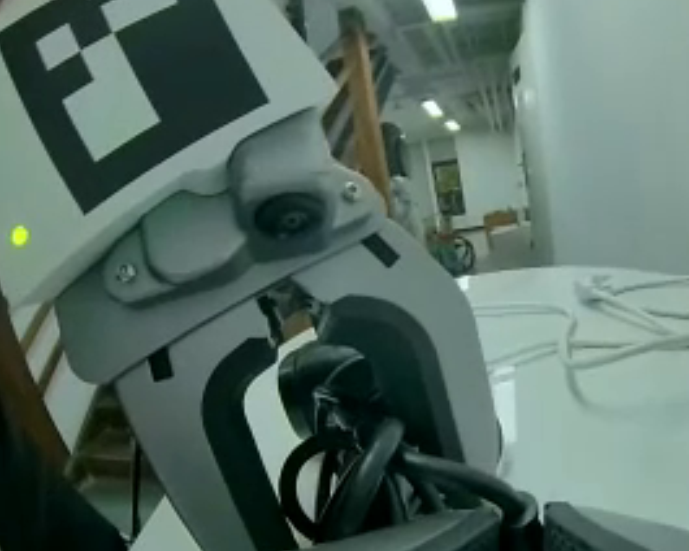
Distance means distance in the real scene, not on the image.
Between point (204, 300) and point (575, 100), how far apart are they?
1556 millimetres

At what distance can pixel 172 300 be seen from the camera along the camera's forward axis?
0.117 m

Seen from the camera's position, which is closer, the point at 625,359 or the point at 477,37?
the point at 625,359

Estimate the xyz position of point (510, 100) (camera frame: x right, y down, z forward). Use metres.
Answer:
(1.434, -1.708, 3.359)

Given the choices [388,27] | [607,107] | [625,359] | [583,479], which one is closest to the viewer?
[583,479]

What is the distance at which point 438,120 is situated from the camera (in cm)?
365.4

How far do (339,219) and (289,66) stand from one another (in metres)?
0.044

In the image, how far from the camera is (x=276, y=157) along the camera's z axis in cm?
10.2

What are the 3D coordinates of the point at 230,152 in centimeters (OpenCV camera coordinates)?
(-2.8, -2.9, 10.0)

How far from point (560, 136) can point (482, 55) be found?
7.551 feet

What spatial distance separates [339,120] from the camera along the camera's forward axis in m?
2.973

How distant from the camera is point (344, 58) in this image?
2.986 metres

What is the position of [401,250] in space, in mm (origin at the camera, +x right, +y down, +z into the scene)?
(19, -8, 135)

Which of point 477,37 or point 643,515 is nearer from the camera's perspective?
point 643,515

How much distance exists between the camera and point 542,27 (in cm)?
174.4

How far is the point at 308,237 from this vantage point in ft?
0.394

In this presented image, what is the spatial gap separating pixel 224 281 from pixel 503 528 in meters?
0.104

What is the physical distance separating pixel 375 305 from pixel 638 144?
0.845 m

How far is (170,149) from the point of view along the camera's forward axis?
0.096 meters

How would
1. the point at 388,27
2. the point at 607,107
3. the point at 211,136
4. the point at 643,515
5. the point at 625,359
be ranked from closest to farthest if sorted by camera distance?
the point at 211,136 < the point at 643,515 < the point at 625,359 < the point at 607,107 < the point at 388,27

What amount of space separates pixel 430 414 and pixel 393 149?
11.254 ft

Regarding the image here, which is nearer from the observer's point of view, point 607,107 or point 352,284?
point 352,284

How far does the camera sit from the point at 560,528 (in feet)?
0.250
